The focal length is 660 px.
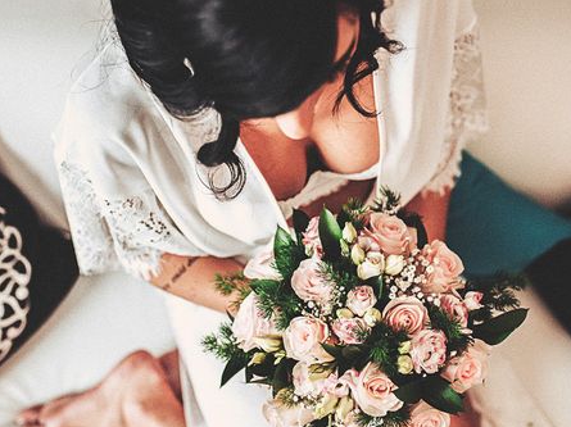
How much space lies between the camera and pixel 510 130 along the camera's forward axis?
133cm

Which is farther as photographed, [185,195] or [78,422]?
[78,422]

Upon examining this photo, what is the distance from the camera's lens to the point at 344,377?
0.79m

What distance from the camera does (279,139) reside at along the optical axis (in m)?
1.08

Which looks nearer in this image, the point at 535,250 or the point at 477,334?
the point at 477,334

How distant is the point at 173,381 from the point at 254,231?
16.9 inches

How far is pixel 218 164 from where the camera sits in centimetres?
98

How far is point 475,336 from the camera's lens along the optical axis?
870 mm

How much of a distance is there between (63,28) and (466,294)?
2.91 ft

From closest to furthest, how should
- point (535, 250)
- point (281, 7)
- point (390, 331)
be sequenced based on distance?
point (281, 7)
point (390, 331)
point (535, 250)

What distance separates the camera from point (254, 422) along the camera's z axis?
1.25 m

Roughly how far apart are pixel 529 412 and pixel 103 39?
104 cm

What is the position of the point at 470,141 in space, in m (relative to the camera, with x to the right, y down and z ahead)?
(0.39, -0.15, 1.37)

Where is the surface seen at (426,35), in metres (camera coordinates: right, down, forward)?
(0.23, -0.29, 1.07)

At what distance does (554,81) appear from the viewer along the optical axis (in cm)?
126

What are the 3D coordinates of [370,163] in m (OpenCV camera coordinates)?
(0.15, -0.09, 1.16)

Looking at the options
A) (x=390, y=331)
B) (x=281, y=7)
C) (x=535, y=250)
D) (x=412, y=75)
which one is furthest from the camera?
(x=535, y=250)

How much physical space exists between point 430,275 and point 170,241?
1.74 ft

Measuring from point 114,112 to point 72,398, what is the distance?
71 cm

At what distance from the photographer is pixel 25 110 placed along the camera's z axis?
1.30m

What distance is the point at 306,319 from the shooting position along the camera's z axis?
777mm

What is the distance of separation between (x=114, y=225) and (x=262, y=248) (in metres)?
0.28

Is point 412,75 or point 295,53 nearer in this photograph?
point 295,53
